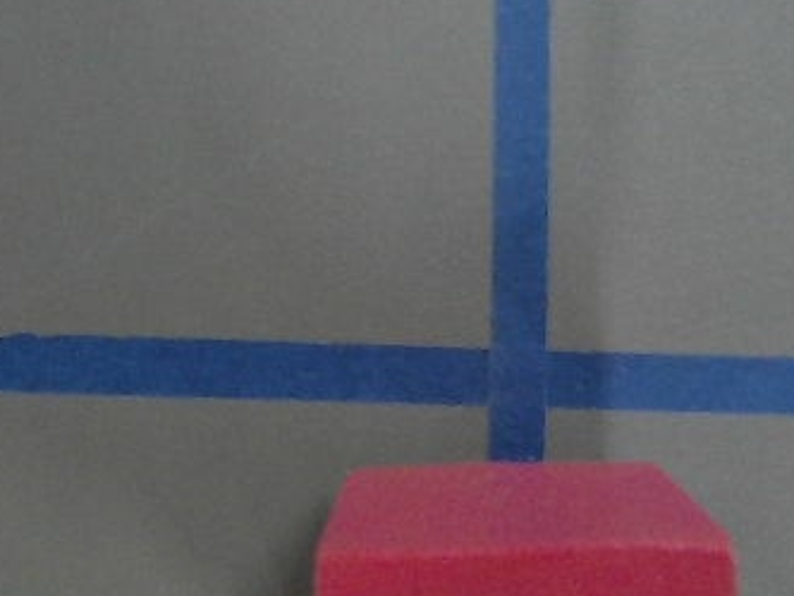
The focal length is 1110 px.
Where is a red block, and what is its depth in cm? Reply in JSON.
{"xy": [493, 587], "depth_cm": 13.6}
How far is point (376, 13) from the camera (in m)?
0.20
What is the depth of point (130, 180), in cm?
19.4
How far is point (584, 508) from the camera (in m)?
0.15
